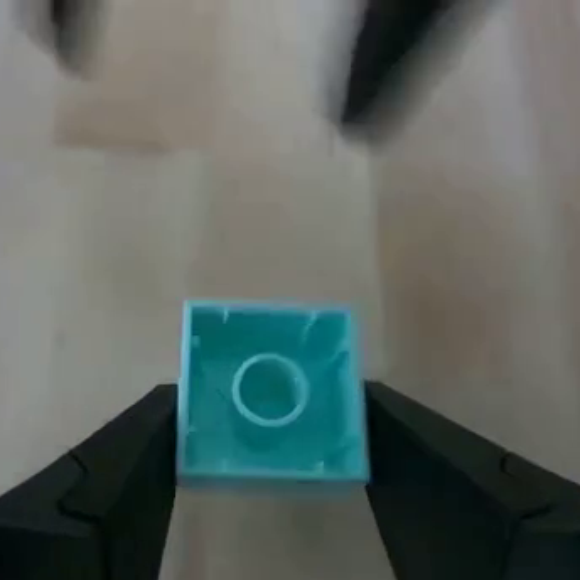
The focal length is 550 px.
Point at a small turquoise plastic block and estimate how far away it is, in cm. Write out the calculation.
Pixel: (270, 381)
Endpoints: (273, 304), (273, 479)
Size in the image = 479 − 304 = 175 px
Actual size ≈ 2.9 cm
Distance from the camera = focal length × actual size / size in the image = 550 × 2.9 / 175 = 9.1 cm
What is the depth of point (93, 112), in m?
0.16
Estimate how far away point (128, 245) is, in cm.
14.0
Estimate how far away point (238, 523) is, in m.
0.12
